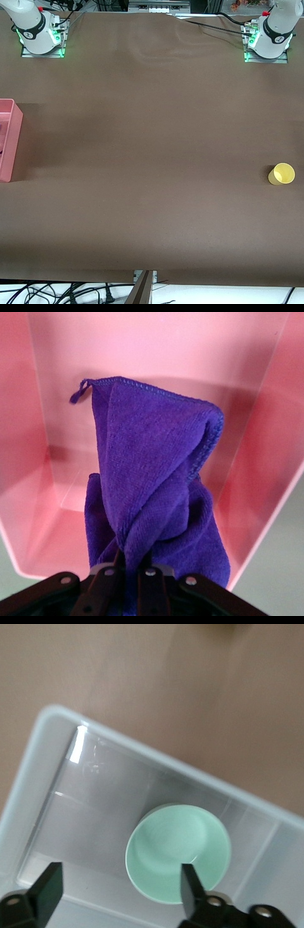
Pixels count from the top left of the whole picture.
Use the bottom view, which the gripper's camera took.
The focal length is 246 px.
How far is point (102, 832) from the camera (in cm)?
31.0
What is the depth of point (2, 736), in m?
0.277
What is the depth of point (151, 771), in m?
0.299
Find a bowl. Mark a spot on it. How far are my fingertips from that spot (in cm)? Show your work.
Where the fingertips would meet: at (122, 871), depth: about 16.4 cm
Bowl: at (178, 853), depth: about 32.3 cm
Forward = object depth - fingertip depth = 32.3 - 16.4 = 15.9 cm
Right of the fingertips: about 6.5 cm
Down from the fingertips: about 3.6 cm
Distance = sqrt(forward^2 + right^2 + down^2) = sqrt(15.9^2 + 6.5^2 + 3.6^2) = 17.6 cm
